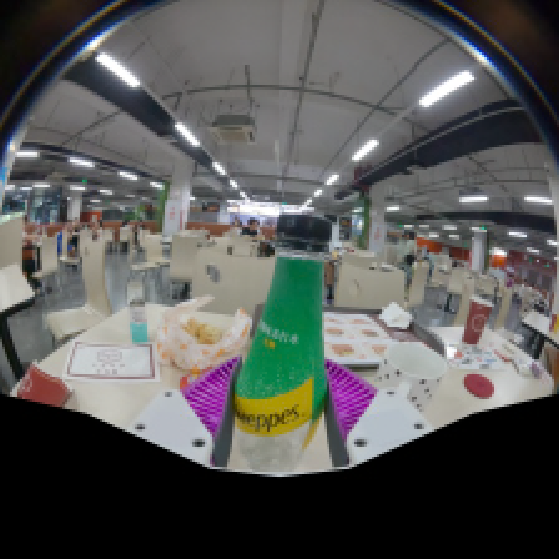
Q1. Estimate the camera's range to the yellow label at (278,420).
A1. approx. 0.3 ft

Q2. Quick one: how much further out is the spot at (348,188) than the spot at (230,136)?
A2. approx. 10.6 ft

Q3. The flat white sheet at (111,360) and the spot at (300,203): which one is nearer to the camera?
A3. the flat white sheet at (111,360)

Q4. farther from camera: the spot at (131,370) than the spot at (123,150)? Write 1 for yes and 0 for no.
A4. 0

Q5. Checking: how far is the spot at (315,126) from my camera right now?
A5. approx. 12.6 ft

